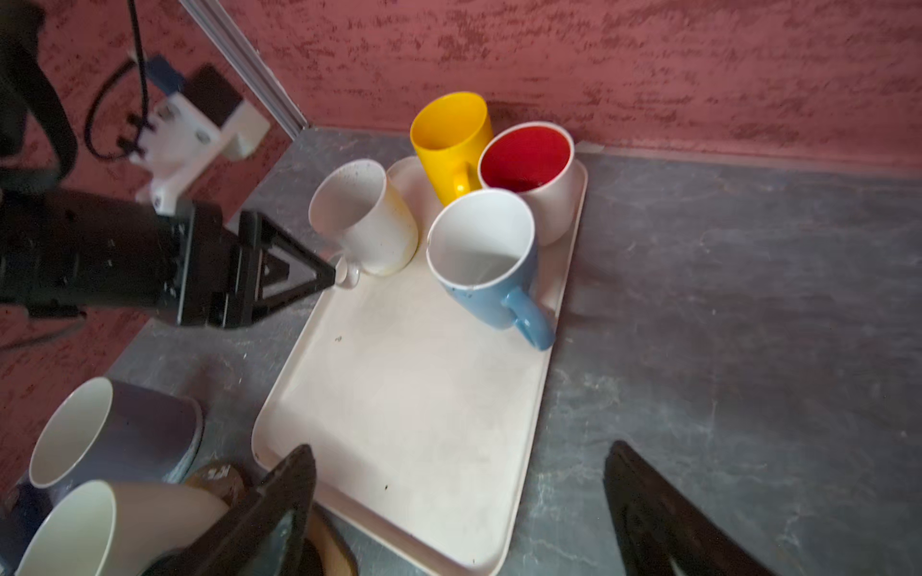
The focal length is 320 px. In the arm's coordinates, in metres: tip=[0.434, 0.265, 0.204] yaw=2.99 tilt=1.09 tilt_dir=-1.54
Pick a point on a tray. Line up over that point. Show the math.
Tray: pixel (408, 390)
Where the gripper would land: (535, 492)
Gap right in the image ≈ -0.107 m
Gap up in the image ≈ 0.080 m
Image right, in the arm's axes = (cos(yaw), sin(yaw)) = (cos(2.99), sin(2.99)) = (-0.989, 0.151)
Image up, in the arm's axes = (-sin(yaw), cos(yaw)) = (-0.151, -0.989)
Move = gap right · image right + gap up · image up = -0.107 · (-0.989, 0.151) + 0.080 · (-0.151, -0.989) = (0.094, -0.095) m
Goal = tip + move = (0.434, 0.265) + (0.094, -0.095) = (0.528, 0.170) m
Length of the move = √(0.094² + (-0.095)²) = 0.134 m
Lined up before the move (within 0.02 m)? 0.134 ≥ 0.02, so no
